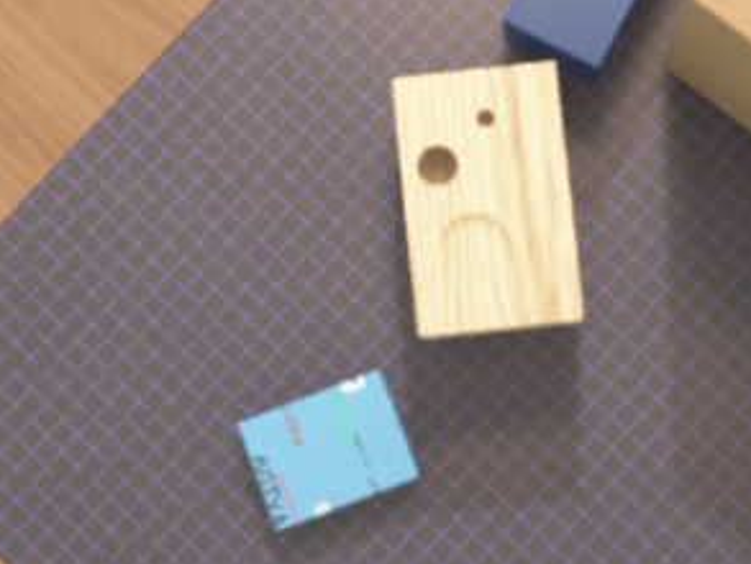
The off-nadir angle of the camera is 5°.
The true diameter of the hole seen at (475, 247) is 0.028 metres.
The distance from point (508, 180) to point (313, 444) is 0.140 metres.
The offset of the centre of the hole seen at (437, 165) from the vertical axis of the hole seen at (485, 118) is 0.027 metres.
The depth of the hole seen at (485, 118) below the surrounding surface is 0.009 metres.
